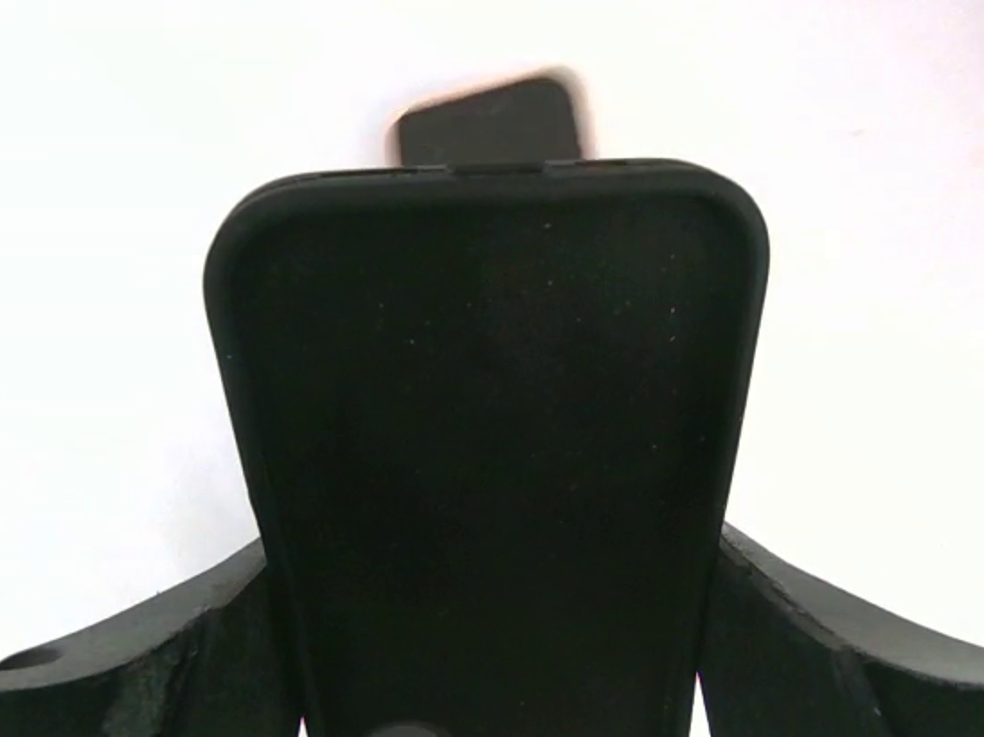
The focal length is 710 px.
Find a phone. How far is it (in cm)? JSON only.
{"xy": [486, 364], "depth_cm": 9.5}
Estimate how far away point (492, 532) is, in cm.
10.7
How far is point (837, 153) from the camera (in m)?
0.230
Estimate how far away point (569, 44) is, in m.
0.246
